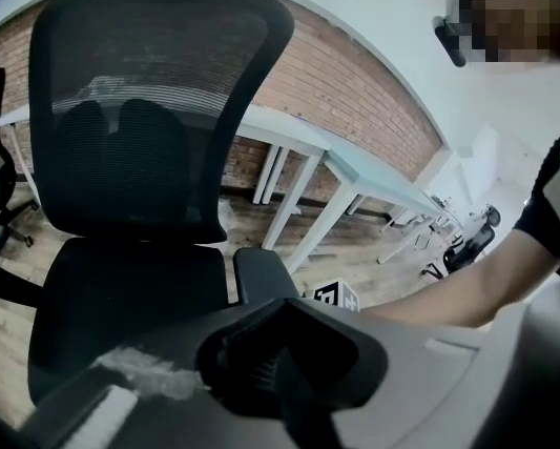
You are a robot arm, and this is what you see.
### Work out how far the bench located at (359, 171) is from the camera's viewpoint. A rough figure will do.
Roughly 18 in.

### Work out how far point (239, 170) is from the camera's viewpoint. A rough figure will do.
Roughly 45 in.

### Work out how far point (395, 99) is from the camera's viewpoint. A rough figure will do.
Roughly 36 in.

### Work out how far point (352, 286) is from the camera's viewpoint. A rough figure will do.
Roughly 44 in.

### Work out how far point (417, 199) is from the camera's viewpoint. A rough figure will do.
Roughly 28 in.

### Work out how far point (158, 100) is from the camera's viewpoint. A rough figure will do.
Roughly 7 in.

